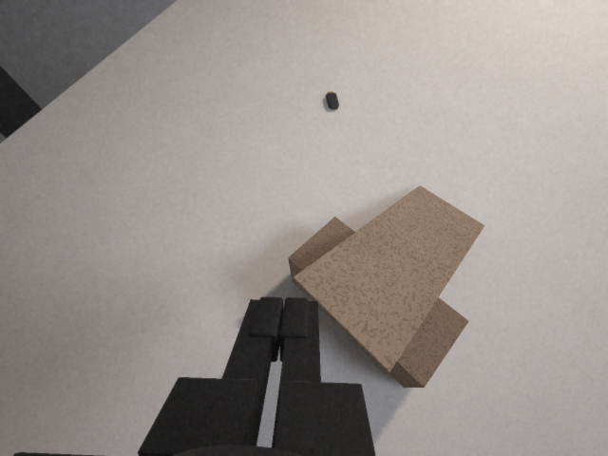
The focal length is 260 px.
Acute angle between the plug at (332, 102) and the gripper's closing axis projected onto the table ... 82 deg
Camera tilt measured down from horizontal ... 58 deg
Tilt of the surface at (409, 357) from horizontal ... 0 deg
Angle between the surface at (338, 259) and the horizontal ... 20 deg
